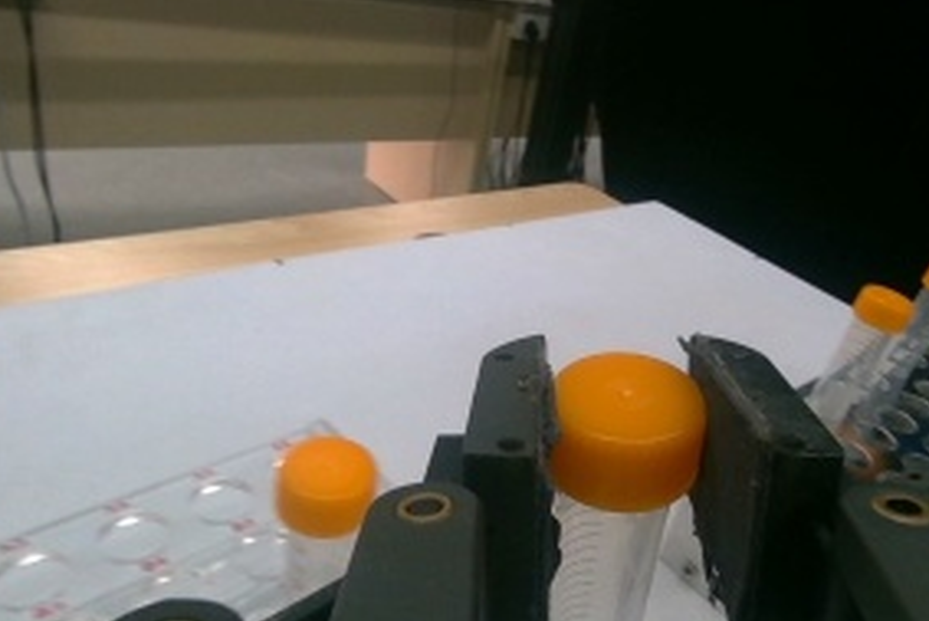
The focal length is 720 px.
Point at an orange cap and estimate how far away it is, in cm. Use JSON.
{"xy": [625, 458], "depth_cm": 9.1}
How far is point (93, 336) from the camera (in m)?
0.360
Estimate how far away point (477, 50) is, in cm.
173.4
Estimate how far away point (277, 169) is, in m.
2.283
